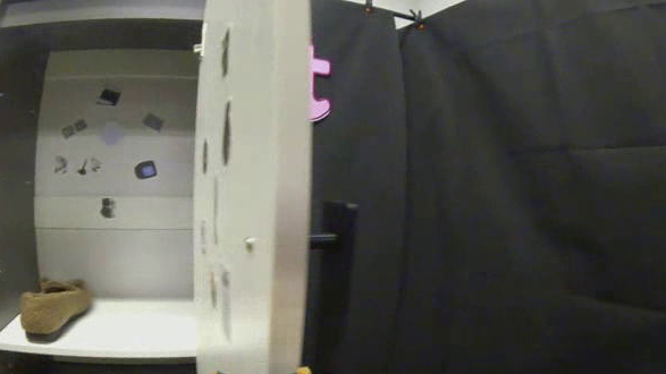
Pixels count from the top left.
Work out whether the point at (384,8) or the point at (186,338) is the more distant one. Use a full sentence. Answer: Of the two, the point at (384,8) and the point at (186,338), the farther is the point at (384,8).
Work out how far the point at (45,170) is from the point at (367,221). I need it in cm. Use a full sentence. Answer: The point at (45,170) and the point at (367,221) sit about 88.1 centimeters from each other.
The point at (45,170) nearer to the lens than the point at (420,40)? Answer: Yes
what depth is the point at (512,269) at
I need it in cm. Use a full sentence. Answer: The distance from the camera to the point at (512,269) comes out to 93.0 centimeters.
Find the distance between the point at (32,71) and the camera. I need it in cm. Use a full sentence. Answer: The point at (32,71) sits 50.9 centimeters from the camera.
